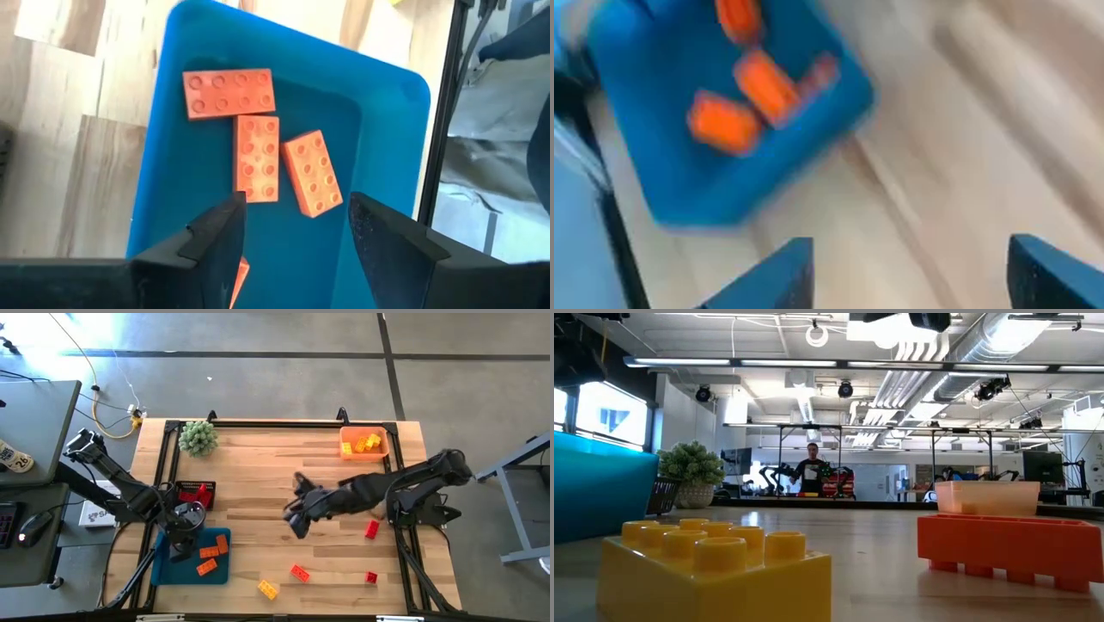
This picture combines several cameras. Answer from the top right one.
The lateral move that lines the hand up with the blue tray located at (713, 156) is 14.0 centimeters to the left.
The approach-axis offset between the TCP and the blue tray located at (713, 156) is 34.0 centimeters.
